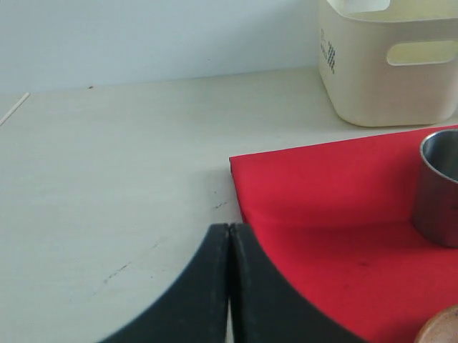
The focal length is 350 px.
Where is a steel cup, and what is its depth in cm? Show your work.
Pixel: (438, 186)
Opposite edges: (434, 133), (434, 241)
Span in pixels = 241 - 133 = 108 px
Physical span ≈ 9.4 cm
Depth = focal length · physical span / span in pixels = 350 · 9.4 / 108 = 30.5 cm
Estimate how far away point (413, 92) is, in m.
0.442
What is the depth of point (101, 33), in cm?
61.9
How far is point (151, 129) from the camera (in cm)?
53.0
